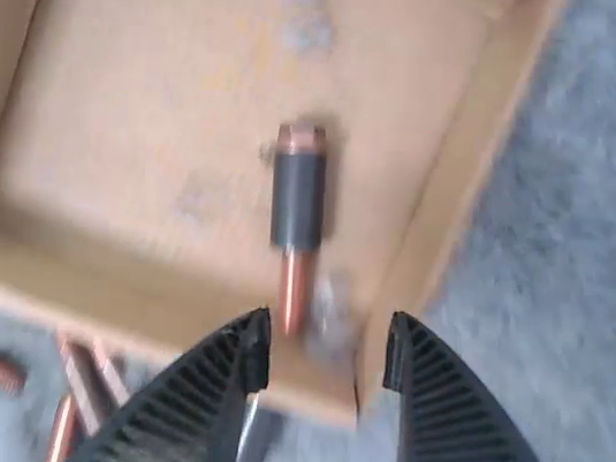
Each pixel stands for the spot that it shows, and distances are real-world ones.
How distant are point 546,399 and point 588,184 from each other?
8.1 centimetres

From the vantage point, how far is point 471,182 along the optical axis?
161 mm

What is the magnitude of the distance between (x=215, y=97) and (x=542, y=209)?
0.418 ft

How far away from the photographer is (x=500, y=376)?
19.1 cm

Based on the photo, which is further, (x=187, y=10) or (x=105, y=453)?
(x=187, y=10)

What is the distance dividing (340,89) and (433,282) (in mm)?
79

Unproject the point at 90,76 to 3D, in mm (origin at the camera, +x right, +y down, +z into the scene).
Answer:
(-80, -57, 196)

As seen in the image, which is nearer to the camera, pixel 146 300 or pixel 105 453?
pixel 105 453

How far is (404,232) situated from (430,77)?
5.7 centimetres

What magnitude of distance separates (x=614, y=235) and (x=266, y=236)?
0.129m

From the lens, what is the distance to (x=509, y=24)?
17.9 cm

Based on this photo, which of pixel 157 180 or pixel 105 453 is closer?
pixel 105 453

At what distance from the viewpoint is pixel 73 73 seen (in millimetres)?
195

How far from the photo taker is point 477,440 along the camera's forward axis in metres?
0.086

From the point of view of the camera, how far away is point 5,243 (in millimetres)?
197

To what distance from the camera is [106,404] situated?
0.663 feet

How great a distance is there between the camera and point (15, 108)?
0.652 ft

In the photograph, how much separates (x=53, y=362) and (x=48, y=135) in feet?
0.288

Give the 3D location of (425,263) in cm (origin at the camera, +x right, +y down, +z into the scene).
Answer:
(3.9, 1.1, 17.1)

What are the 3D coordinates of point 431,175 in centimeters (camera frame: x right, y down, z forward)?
(4.6, -2.1, 19.4)

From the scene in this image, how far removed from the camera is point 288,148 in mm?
181
